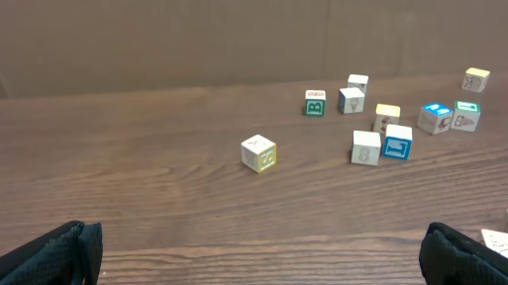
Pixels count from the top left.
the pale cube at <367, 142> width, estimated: 3.0 cm
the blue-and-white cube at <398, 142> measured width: 2.8 cm
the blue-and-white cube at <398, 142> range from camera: 38.2 cm
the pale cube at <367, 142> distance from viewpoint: 37.8 cm
